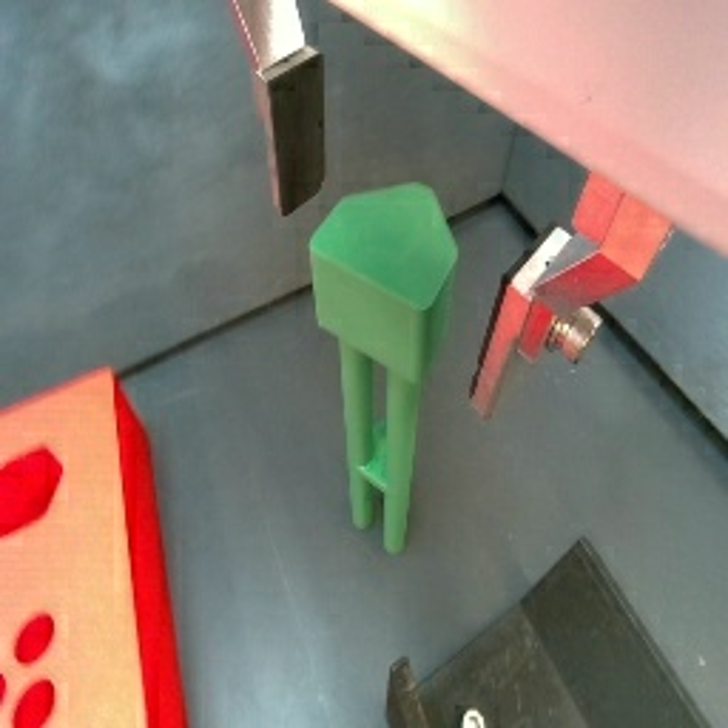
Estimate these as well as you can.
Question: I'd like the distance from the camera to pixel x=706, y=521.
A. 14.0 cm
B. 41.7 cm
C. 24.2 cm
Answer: C

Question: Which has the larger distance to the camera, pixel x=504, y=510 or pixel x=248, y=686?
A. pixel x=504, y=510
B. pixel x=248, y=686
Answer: A

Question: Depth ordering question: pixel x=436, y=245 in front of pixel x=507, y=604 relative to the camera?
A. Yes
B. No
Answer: A

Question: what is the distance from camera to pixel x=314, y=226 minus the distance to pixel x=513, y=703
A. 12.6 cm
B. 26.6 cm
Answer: A

